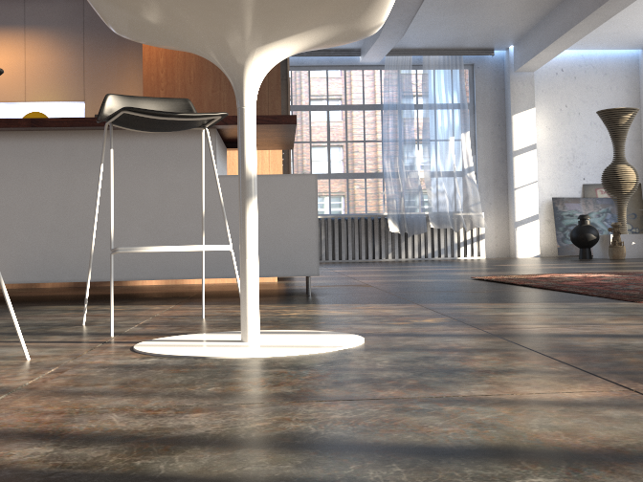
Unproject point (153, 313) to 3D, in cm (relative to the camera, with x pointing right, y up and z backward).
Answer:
(-70, -30, -358)

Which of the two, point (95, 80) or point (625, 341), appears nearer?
point (625, 341)

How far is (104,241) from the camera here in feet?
14.8

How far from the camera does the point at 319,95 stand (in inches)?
629

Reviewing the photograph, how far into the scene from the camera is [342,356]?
2.00m

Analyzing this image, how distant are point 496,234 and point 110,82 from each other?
34.2 ft

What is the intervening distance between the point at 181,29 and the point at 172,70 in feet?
15.0

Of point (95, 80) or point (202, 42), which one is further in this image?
point (95, 80)

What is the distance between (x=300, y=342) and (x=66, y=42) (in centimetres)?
565

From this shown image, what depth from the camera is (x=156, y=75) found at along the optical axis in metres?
6.61

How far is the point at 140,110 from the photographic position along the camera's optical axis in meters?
2.68

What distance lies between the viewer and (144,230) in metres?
4.51

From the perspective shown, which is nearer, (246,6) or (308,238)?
(246,6)

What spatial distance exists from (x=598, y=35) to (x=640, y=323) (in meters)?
13.6

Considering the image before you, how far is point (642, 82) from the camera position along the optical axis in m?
16.2

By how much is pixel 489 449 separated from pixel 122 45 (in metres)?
6.67

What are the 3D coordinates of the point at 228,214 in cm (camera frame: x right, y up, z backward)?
(-50, 14, -454)

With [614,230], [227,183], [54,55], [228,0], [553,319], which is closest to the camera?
[228,0]

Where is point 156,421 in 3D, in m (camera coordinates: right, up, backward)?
(-0.25, -0.27, -1.29)

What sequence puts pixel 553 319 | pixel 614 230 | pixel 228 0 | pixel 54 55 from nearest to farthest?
1. pixel 228 0
2. pixel 553 319
3. pixel 54 55
4. pixel 614 230

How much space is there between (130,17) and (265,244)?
2422 mm

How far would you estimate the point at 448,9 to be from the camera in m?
13.1

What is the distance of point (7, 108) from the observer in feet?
24.1
